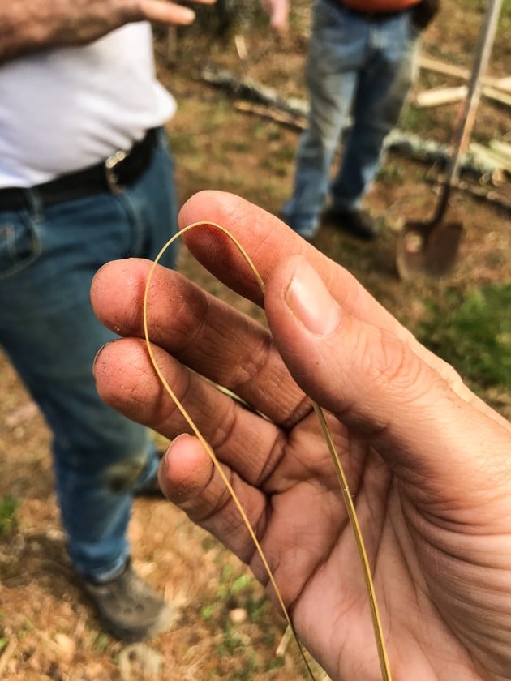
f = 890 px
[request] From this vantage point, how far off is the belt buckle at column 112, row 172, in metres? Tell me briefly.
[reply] It's roughly 1.27 m from the lens.
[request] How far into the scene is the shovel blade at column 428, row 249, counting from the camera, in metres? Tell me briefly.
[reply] About 2.44 m.
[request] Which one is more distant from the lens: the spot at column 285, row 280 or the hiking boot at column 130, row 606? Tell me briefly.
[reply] The hiking boot at column 130, row 606, I'd say.
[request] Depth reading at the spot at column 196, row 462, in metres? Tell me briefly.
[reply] Close to 1.11 m.
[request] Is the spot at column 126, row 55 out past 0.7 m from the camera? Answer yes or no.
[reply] yes
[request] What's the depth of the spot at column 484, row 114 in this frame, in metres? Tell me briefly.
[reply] Maybe 3.33 m.
